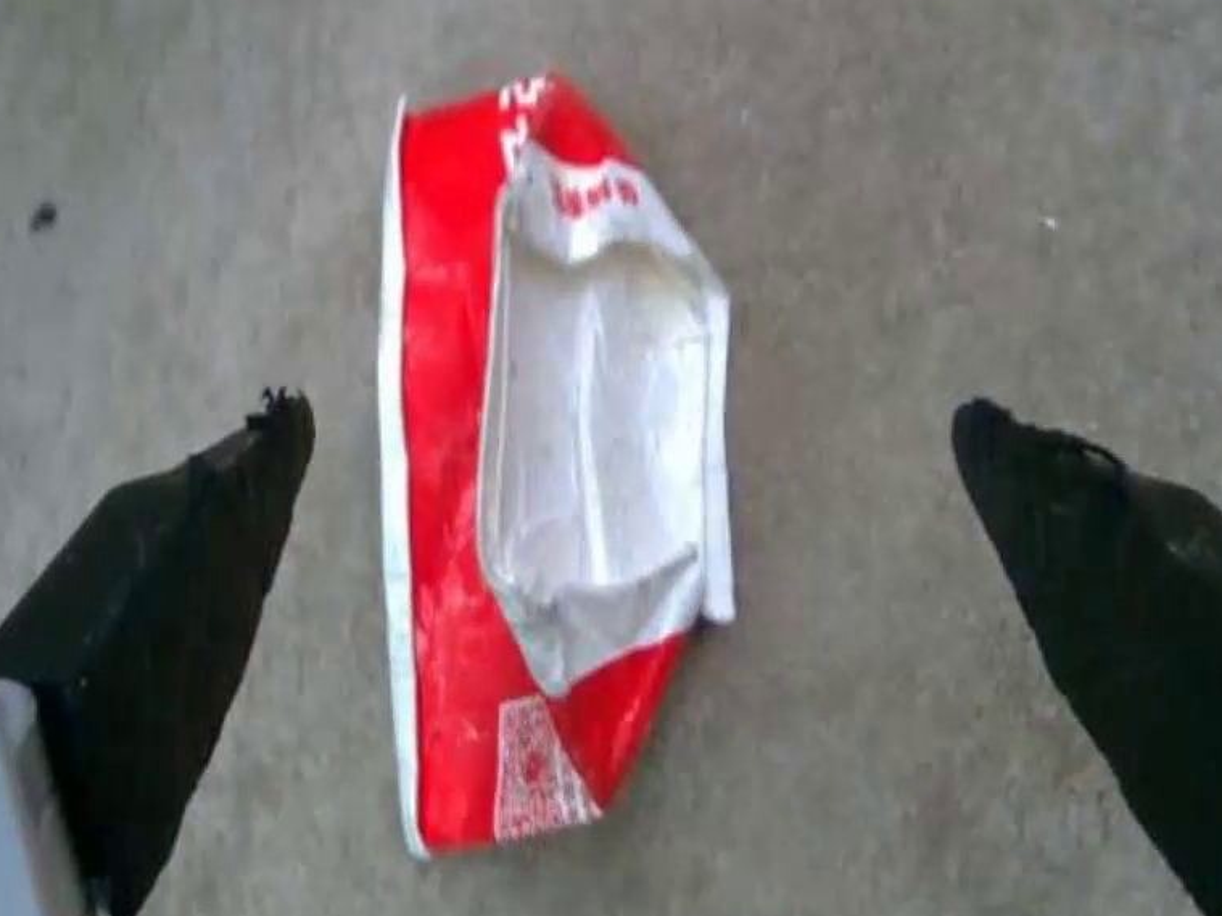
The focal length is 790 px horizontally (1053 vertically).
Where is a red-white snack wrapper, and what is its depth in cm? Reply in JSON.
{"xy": [553, 317], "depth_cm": 19.0}
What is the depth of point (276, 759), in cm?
23.6
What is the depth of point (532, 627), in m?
0.161
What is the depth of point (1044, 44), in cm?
21.0
